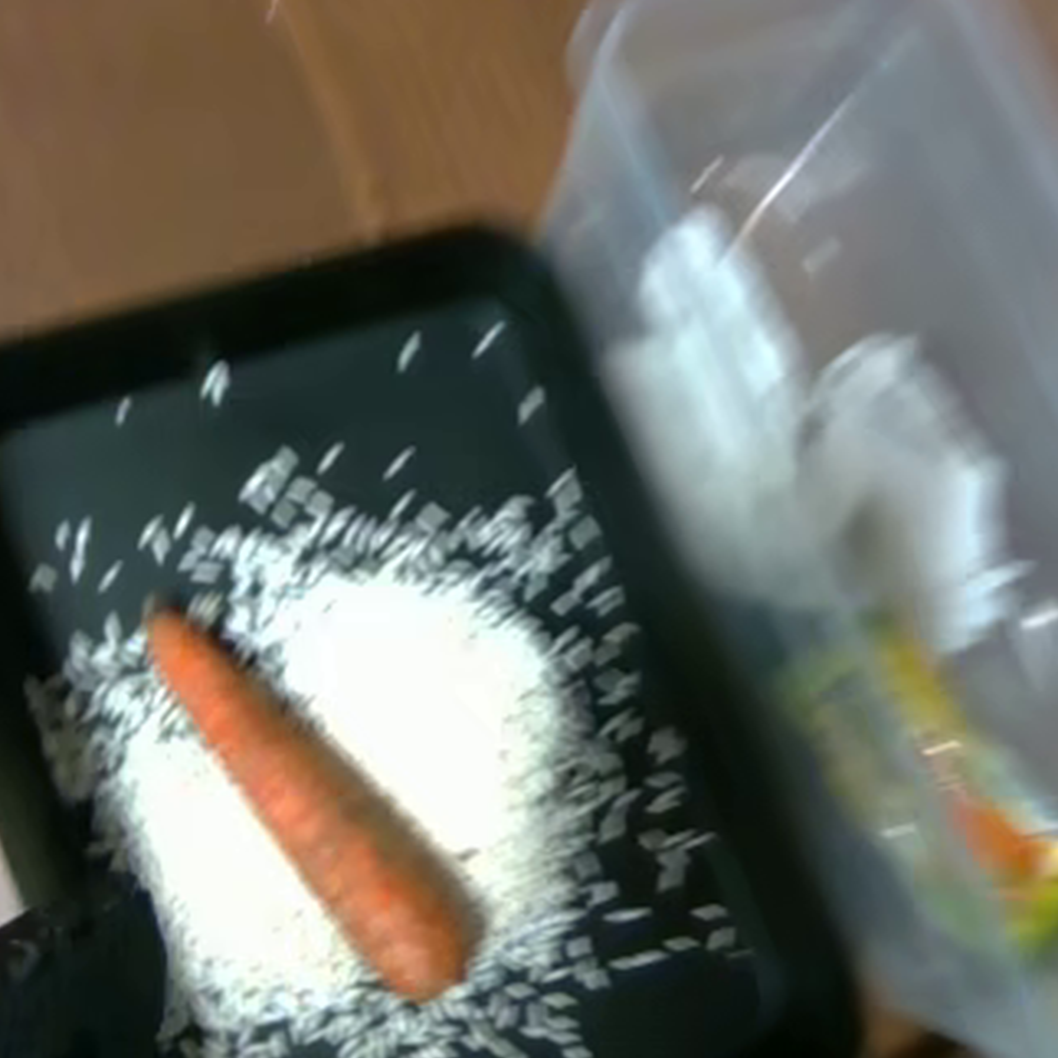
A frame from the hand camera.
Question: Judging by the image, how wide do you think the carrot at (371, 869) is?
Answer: ~0.027 metres

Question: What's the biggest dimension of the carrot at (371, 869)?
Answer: ~0.121 metres

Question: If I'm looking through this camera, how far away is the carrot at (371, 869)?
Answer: ~0.280 metres

